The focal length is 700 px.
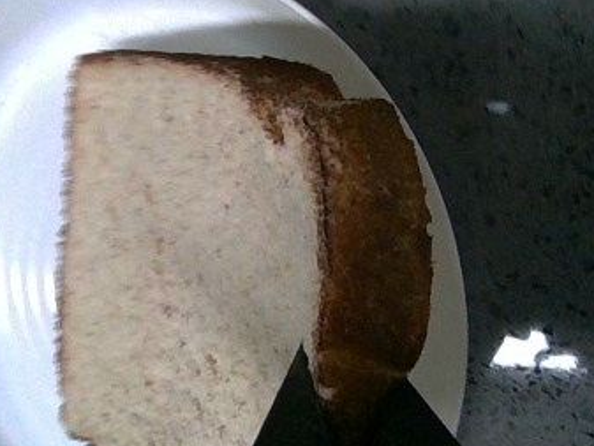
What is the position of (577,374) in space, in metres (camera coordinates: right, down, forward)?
(0.063, 0.034, 0.162)

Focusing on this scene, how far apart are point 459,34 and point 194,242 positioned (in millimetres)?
77

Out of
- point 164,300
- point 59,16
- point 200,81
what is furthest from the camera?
point 59,16

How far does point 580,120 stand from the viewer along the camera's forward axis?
0.15m

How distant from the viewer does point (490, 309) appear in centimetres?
16.7

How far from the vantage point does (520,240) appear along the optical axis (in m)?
0.16

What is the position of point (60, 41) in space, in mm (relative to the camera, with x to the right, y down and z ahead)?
(-66, -50, 190)

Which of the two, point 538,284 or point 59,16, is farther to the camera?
point 59,16

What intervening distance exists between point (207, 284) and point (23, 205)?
0.10 metres

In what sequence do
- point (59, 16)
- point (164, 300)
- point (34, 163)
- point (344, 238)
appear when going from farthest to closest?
point (34, 163), point (59, 16), point (164, 300), point (344, 238)

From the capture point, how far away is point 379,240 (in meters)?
0.09

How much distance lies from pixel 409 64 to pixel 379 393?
10.1cm

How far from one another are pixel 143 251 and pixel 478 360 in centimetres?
8.3

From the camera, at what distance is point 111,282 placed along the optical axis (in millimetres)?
170

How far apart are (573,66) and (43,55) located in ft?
0.45

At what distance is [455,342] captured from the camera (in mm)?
164

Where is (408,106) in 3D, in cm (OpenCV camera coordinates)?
(2.6, -2.8, 16.7)

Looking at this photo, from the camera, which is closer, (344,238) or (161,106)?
(344,238)

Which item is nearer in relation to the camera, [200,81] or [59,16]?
[200,81]

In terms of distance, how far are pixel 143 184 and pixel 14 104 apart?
75 mm

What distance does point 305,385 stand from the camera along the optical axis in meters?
0.09

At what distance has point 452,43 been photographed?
16.1 centimetres

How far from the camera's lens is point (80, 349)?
184mm
